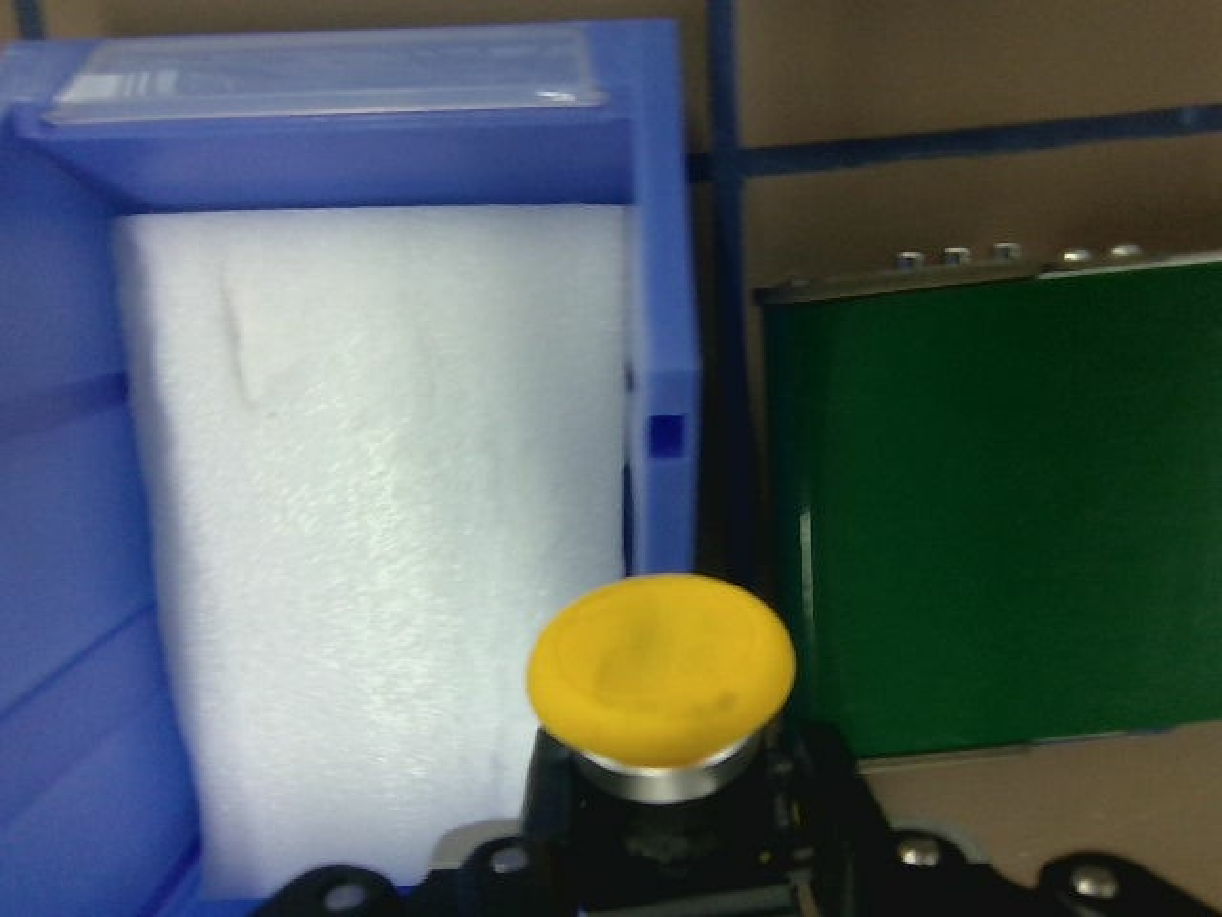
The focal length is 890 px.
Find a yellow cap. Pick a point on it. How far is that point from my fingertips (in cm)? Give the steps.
Where the fingertips would meet: at (684, 779), depth ≈ 16.0 cm
Yellow cap: at (659, 669), depth ≈ 14.2 cm
Ahead = object depth - fingertip depth = 14.2 - 16.0 = -1.8 cm
Right of the fingertips ≈ -0.5 cm
Down from the fingertips ≈ -2.4 cm
Total distance = sqrt(ahead^2 + right^2 + down^2) = sqrt((-1.8)^2 + (-0.5)^2 + (-2.4)^2) = 3.0 cm
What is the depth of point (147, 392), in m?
0.306
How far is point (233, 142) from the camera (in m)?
0.256
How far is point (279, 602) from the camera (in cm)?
32.0
